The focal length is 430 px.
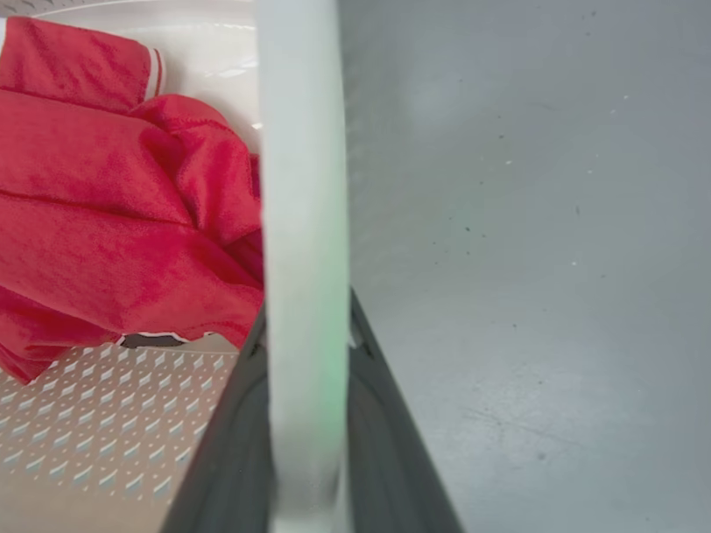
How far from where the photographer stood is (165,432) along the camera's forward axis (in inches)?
8.06

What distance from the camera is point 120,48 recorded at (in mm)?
201

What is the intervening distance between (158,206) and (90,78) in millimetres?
74

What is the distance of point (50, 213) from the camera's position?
18.0cm

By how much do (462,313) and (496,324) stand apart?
18 mm

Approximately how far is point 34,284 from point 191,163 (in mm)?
94

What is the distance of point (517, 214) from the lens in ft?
0.770

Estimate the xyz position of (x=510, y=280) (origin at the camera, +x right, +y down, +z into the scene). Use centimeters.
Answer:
(8.2, 0.7, 24.3)

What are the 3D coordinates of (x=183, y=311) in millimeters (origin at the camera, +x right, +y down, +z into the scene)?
(-85, 22, 205)

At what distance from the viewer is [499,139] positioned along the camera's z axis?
227 mm

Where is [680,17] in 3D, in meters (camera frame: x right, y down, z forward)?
(0.144, -0.111, 0.203)

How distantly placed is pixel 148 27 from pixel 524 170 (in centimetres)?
21.1

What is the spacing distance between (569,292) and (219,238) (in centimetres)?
18.5

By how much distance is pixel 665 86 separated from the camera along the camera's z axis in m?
0.211

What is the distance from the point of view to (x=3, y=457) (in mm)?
188

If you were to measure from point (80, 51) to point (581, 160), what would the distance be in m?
0.251

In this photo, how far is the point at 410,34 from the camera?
22.1cm

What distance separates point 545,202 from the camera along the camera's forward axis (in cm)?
23.1
